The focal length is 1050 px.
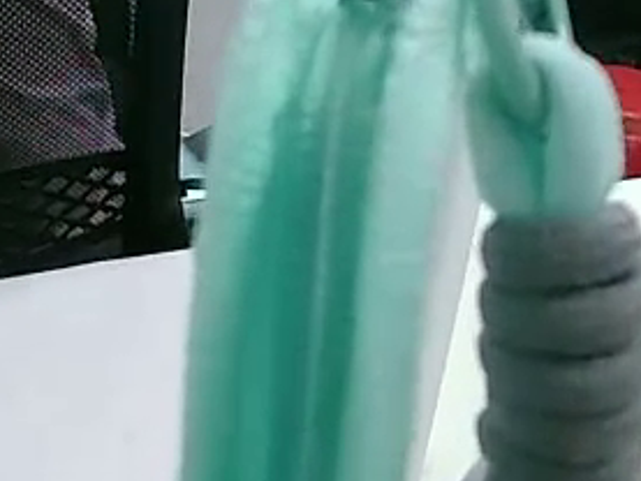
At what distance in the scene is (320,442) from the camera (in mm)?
96

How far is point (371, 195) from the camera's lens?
93 millimetres

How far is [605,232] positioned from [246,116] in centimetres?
3.7

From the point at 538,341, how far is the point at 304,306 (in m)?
0.03

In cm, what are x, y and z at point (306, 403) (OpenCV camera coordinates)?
(-0.1, 1.5, 9.5)

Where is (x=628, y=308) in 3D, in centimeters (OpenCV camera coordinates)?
(3.0, 0.7, 10.5)

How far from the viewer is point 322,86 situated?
0.303 feet

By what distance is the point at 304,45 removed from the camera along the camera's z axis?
94mm

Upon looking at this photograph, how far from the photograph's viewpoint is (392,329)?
0.312ft

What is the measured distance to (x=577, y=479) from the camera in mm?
106

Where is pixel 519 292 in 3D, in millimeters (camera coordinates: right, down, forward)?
(20, 5, 106)

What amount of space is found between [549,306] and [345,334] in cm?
2.2

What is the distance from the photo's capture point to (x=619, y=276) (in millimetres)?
105

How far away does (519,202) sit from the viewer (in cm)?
10.5

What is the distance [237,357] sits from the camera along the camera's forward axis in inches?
3.75
